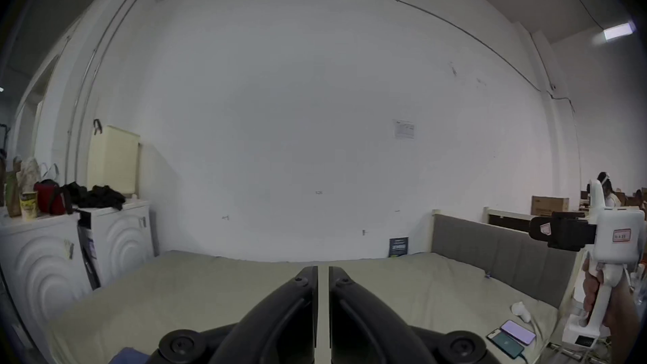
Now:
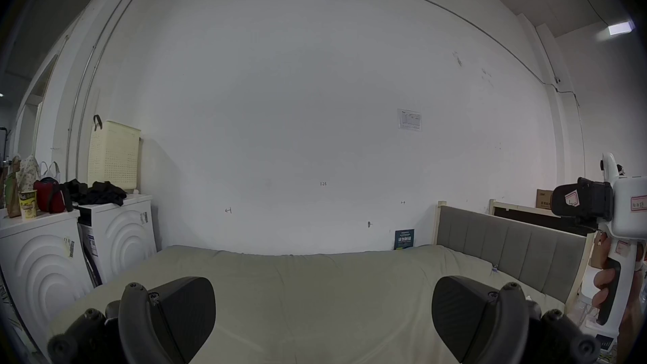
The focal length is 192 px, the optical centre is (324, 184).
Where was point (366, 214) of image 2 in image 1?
[360, 223]
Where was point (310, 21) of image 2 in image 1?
[308, 31]
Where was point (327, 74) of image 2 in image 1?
[324, 84]
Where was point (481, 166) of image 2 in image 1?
[475, 174]
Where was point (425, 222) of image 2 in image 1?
[420, 230]
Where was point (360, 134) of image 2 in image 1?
[356, 144]
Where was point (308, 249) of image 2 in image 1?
[304, 256]
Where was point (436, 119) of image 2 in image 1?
[431, 129]
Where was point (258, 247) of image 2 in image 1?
[254, 253]
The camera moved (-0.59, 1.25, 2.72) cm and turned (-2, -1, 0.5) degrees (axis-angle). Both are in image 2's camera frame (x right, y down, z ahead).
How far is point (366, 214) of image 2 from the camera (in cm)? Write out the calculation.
Same point in image 1: (360, 223)
Lens distortion: small
Without the rotation = (360, 223) rotated by (2, 1, -0.5) degrees = (364, 216)
Disparity in x = 364 - 366 = -2 px, too small to triangulate
Estimated depth ~ 134.0 cm
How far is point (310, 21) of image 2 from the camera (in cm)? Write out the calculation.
Same point in image 1: (308, 31)
Lens distortion: too large to triangulate
Estimated depth ~ 121.5 cm
